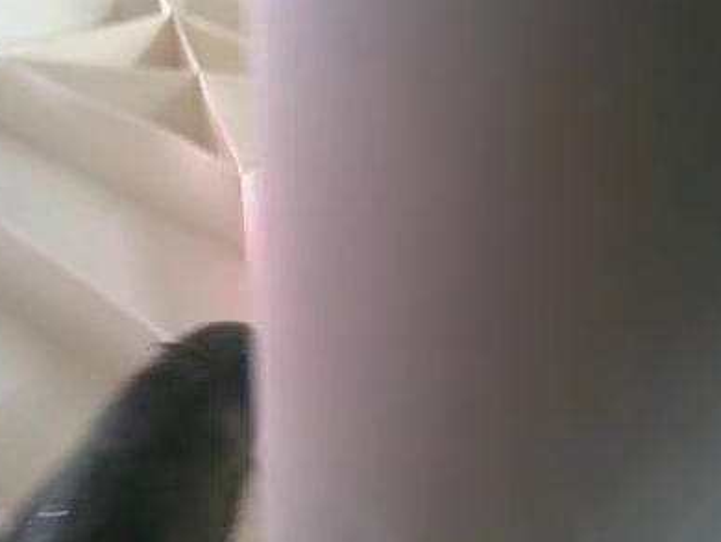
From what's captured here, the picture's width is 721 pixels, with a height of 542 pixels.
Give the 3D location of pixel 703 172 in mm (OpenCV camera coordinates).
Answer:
(23, -7, 50)

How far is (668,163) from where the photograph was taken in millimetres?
49

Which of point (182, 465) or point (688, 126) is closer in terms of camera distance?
point (688, 126)

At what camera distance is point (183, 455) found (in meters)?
0.071

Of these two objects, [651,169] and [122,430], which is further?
[122,430]

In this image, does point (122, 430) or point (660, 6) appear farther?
point (122, 430)

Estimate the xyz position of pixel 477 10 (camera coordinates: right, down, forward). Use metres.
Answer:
(0.008, -0.017, 0.048)

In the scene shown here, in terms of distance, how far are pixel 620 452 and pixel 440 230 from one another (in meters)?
0.026

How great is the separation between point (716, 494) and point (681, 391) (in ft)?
0.050

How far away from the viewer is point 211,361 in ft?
0.274

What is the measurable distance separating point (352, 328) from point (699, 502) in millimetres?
40

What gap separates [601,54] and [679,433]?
36 mm

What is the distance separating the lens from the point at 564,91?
0.156 ft

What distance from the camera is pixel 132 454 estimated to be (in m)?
0.069

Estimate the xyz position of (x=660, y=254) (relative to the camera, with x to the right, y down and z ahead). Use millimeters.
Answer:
(22, -1, 53)

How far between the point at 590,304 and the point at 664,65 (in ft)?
0.056

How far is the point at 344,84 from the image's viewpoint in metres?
0.052

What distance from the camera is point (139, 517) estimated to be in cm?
6.5

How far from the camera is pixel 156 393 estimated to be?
0.253 feet

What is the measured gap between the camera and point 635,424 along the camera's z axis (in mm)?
61
